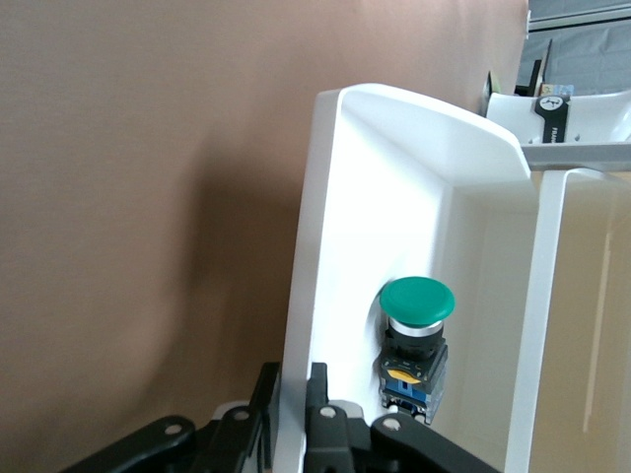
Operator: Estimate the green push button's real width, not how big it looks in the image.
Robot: ~4.1 centimeters.
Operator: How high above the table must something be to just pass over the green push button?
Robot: ~10.8 centimeters.
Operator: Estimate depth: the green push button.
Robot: ~21.7 centimeters.
